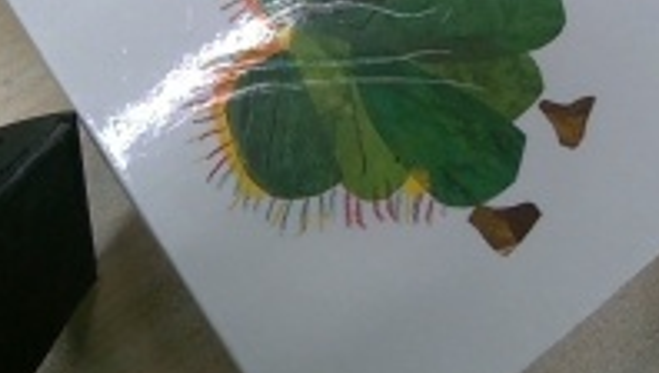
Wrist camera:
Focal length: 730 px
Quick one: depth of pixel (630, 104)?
Approx. 3.2 inches
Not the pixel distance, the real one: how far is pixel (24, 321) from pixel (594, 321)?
Approx. 2.6 inches
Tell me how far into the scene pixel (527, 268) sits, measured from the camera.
Approx. 3.1 inches
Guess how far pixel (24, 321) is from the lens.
Approx. 2.9 inches
